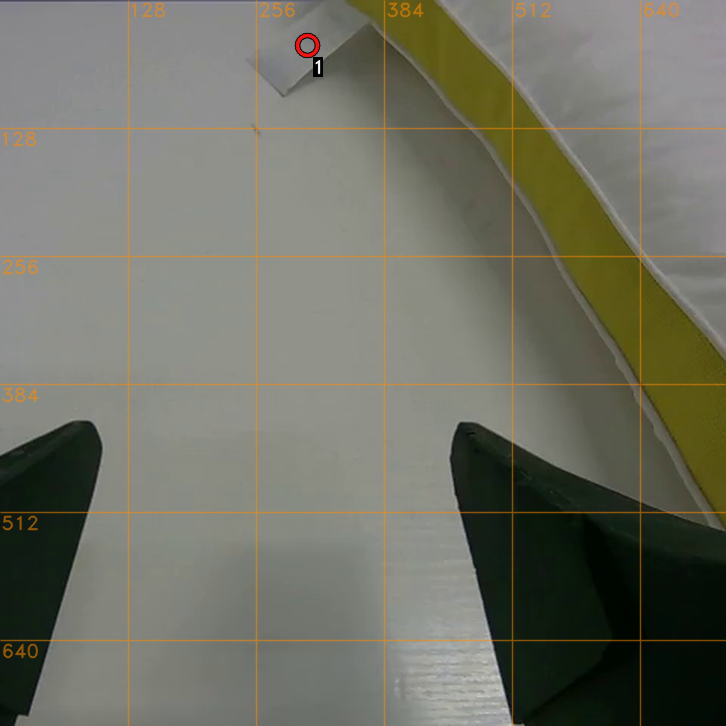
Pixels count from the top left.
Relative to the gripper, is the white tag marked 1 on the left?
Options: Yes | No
No
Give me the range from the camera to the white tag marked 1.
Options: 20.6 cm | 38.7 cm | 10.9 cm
38.7 cm
